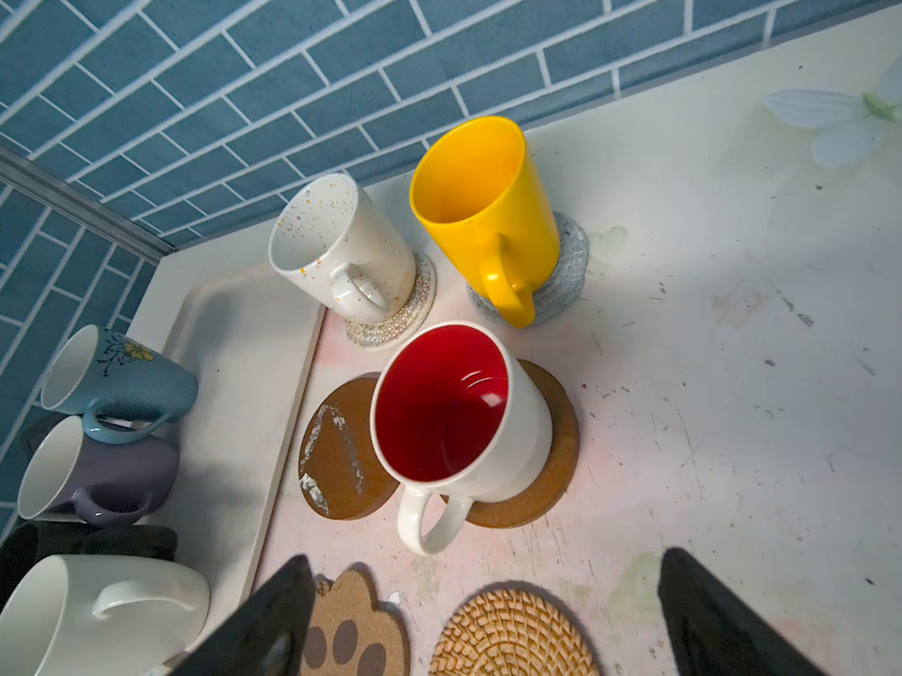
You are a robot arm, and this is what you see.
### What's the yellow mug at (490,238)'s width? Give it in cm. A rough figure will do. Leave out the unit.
7

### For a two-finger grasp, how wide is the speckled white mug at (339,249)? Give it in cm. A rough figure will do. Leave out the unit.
8

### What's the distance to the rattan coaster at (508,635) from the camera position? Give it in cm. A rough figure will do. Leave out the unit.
22

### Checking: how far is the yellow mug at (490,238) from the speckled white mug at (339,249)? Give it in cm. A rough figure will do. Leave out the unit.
12

